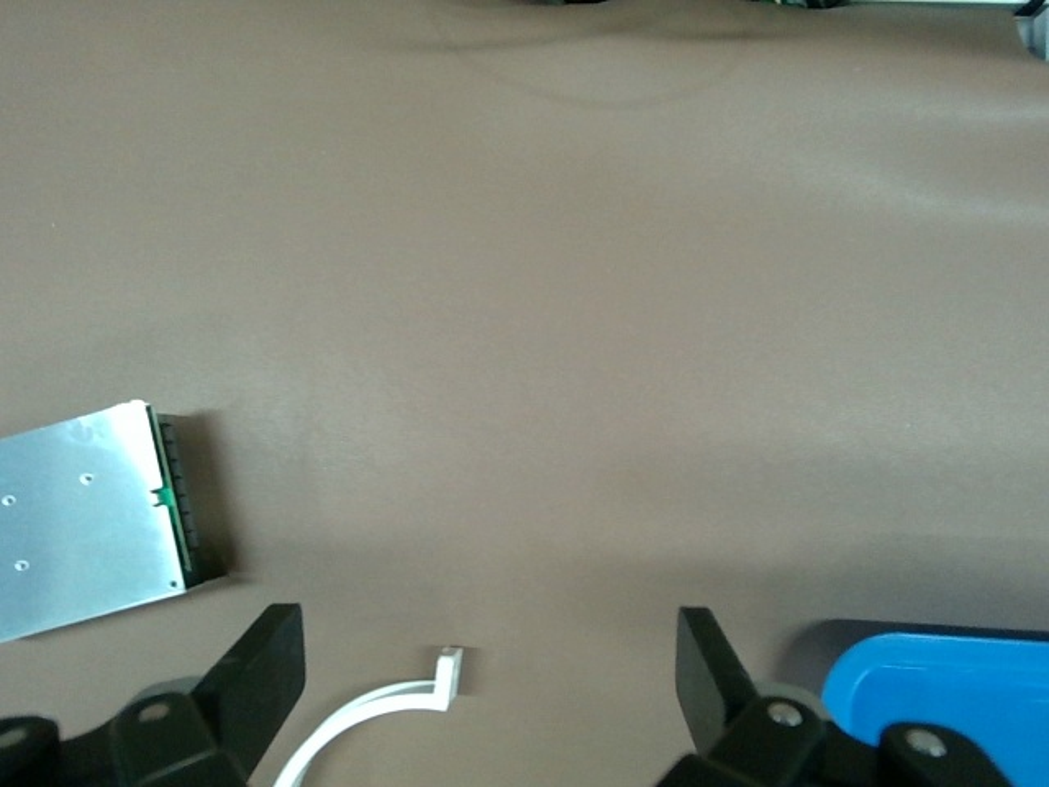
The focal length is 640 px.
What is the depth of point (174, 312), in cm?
35.9
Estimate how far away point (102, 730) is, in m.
0.107
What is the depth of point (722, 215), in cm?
34.6
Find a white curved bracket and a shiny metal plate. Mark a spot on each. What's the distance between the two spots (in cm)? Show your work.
White curved bracket: pixel (420, 696), depth ≈ 31.2 cm
Shiny metal plate: pixel (89, 517), depth ≈ 31.4 cm
Gap across the image ≈ 18.7 cm
Depth gap = 31.4 − 31.2 = 0.2 cm
Distance = √(gap across the image² + depth gap²) = √(18.7² + 0.2²) = 18.7 cm
